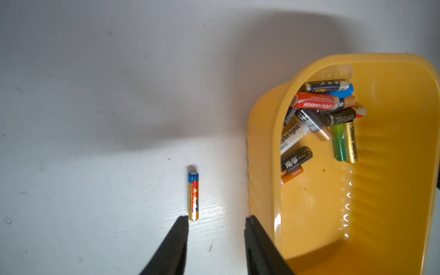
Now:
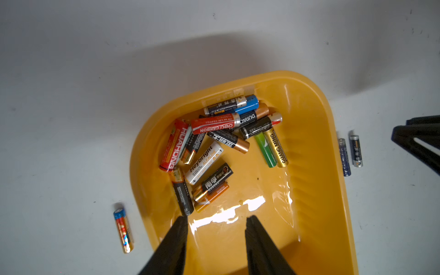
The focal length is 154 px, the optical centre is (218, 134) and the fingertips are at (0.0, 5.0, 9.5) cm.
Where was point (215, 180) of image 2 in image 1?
[296, 161]
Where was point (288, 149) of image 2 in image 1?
[361, 146]
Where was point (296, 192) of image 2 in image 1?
[356, 191]
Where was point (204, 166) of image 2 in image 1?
[290, 144]
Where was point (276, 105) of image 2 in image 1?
[360, 100]
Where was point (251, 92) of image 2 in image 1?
[349, 79]
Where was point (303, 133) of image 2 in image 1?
[390, 131]
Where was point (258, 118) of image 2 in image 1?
[344, 108]
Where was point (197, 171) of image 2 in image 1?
[283, 147]
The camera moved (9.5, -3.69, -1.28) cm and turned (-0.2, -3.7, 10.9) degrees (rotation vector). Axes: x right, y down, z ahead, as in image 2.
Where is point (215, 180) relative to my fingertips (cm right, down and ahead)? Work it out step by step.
In image 1: (296, 161)
Lens distortion: small
Without the rotation = (296, 161) rotated by (0.2, 3.7, -10.9) degrees = (313, 145)
Parallax in x = 313 - 215 = 98 px
Pixels from centre = 313 - 218 = 95 px
Depth = (focal length * move right - pixels from centre * move ahead) / parallax = (154 * 9.5 - 95 * (-1.28)) / 98 = (1463 - (-121.6)) / 98 = 1584.6 / 98 = 16.2 cm
Right of the camera ≈ -0.3 cm
Down from the camera ≈ 4.4 cm
From the fingertips = (right, down, depth) - fingertips = (-0.3, 4.4, 16.2) - (0.0, 5.0, 9.5) = (-0.3, -0.6, 6.7) cm
Between the fingers? no
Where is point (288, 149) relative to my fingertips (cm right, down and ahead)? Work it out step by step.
In image 1: (361, 146)
Lens distortion: small
Without the rotation = (361, 146) rotated by (0.2, 3.7, -10.9) degrees = (380, 116)
Parallax in x = 380 - 288 = 92 px
Pixels from centre = 380 - 218 = 162 px
Depth = (focal length * move right - pixels from centre * move ahead) / parallax = (154 * 9.5 - 162 * (-1.28)) / 92 = (1463 - (-207.36)) / 92 = 1670.36 / 92 = 18.2 cm
Right of the camera ≈ 8.4 cm
Down from the camera ≈ 1.6 cm
From the fingertips = (right, down, depth) - fingertips = (8.4, 1.6, 18.2) - (0.0, 5.0, 9.5) = (8.4, -3.4, 8.7) cm
Between the fingers? no
